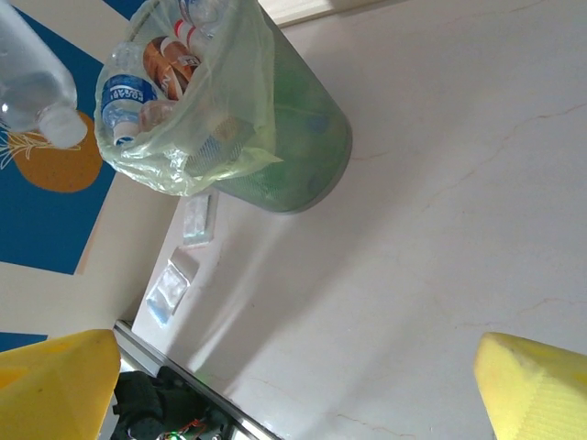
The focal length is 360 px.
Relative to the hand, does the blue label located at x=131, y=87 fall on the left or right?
left
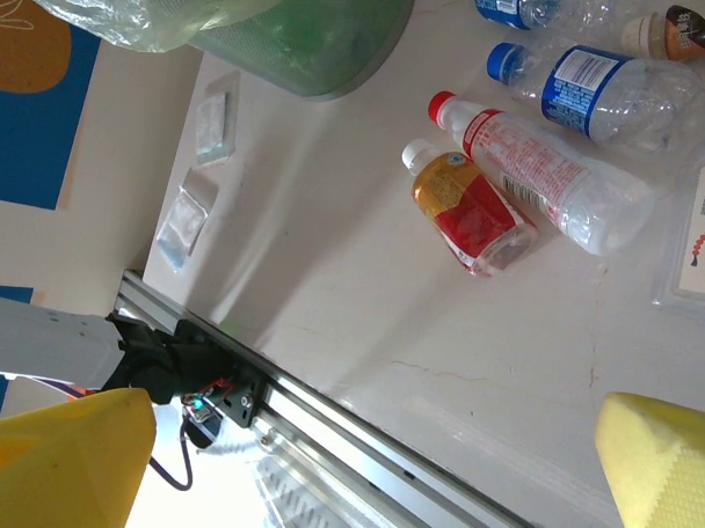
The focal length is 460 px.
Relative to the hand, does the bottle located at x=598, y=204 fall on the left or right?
right
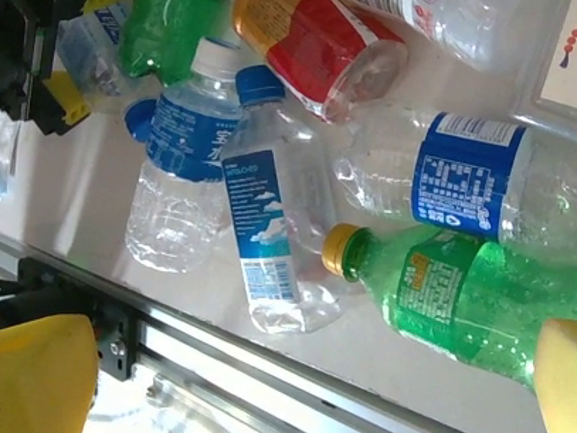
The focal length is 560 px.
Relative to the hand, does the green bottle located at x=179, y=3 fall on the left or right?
left
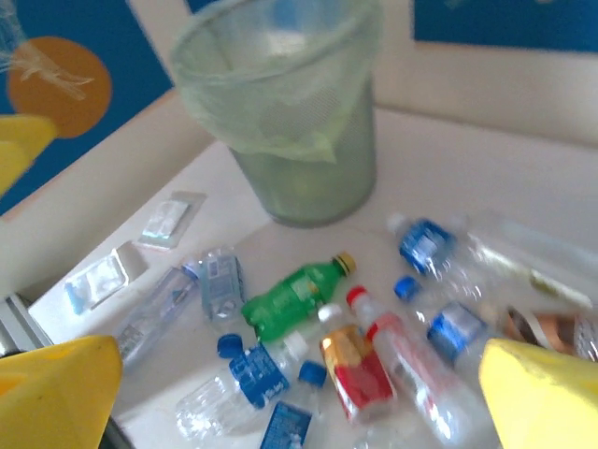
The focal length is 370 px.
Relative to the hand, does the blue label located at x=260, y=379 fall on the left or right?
left
